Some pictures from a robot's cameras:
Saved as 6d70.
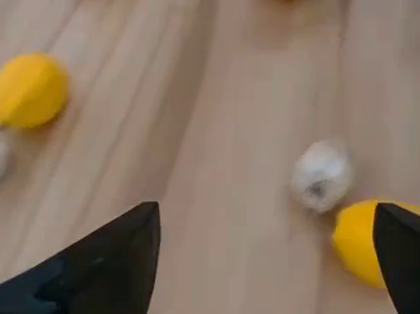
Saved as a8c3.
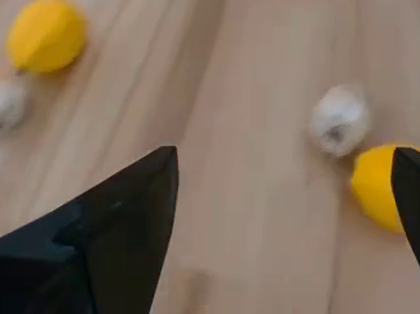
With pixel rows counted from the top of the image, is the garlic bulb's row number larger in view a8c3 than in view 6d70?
no
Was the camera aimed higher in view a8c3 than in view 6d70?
no
